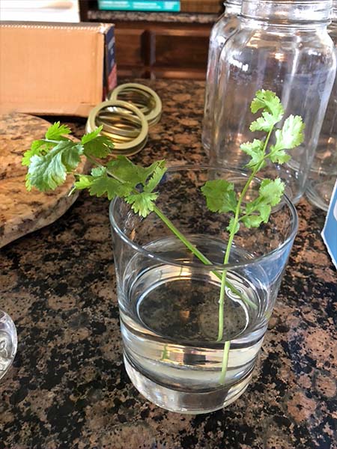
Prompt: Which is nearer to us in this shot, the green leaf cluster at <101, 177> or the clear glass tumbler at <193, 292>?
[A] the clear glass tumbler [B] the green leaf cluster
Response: [B] the green leaf cluster

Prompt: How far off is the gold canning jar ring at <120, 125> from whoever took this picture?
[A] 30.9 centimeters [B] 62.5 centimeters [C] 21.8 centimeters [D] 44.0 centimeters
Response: [B] 62.5 centimeters

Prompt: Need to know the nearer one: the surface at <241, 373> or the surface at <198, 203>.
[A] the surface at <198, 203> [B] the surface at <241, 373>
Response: [B] the surface at <241, 373>

